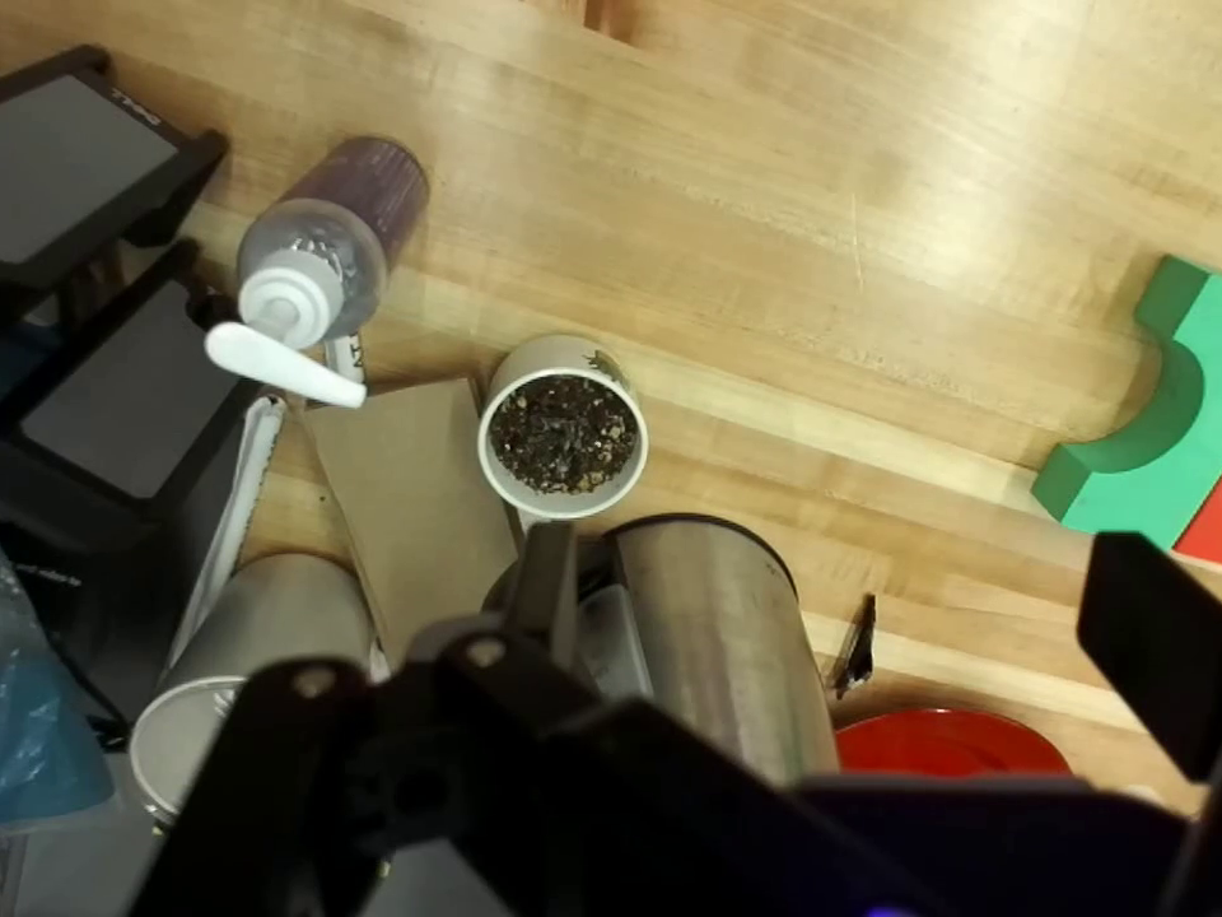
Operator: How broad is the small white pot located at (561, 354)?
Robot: Around 3.1 inches across.
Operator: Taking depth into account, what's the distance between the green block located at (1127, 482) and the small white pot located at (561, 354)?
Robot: Estimated: 12.4 inches.
